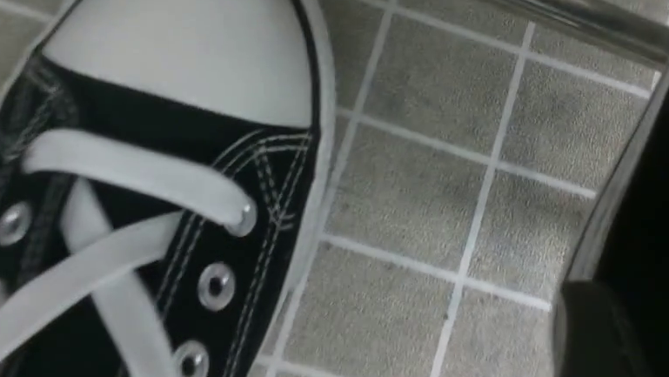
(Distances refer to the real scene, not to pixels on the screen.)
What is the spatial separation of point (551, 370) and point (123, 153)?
0.472 ft

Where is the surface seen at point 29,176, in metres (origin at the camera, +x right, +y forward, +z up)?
(-0.069, 0.190, 0.003)

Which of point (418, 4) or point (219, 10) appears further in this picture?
point (418, 4)

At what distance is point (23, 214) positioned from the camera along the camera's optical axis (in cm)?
18.6

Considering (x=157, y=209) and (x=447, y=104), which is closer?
(x=157, y=209)

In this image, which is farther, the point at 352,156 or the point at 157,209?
the point at 352,156

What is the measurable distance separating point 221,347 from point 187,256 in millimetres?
23

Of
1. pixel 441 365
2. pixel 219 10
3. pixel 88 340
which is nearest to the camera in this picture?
pixel 88 340

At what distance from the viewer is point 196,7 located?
0.202 meters

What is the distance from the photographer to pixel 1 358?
6.68 inches

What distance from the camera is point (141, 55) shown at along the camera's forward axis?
200 millimetres

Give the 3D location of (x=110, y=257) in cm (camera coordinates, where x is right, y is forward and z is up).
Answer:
(-4.8, 17.7, -1.5)

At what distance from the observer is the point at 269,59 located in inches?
8.04

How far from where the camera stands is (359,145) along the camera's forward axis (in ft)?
0.829

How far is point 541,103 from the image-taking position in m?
0.257

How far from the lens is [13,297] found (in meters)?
0.175

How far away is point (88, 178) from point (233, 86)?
0.040m

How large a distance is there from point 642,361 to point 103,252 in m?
0.121

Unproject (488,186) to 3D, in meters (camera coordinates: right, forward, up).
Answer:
(0.050, 0.252, 0.000)

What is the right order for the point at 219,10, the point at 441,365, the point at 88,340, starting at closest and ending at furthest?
the point at 88,340 → the point at 219,10 → the point at 441,365

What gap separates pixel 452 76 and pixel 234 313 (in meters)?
0.113

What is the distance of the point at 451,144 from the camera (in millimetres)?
254

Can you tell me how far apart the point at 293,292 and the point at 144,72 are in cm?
8.2
